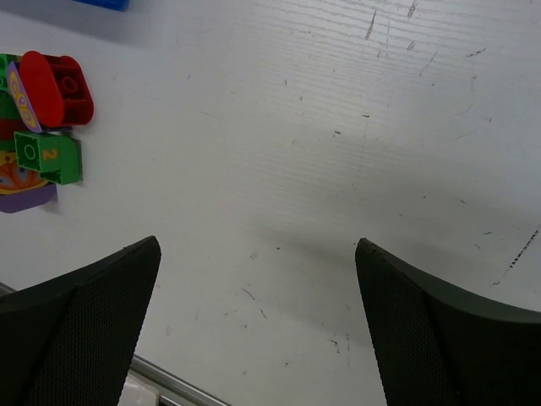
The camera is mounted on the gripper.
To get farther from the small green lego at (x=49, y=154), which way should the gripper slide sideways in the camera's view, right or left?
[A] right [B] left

A

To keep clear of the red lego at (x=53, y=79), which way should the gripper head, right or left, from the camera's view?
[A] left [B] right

B

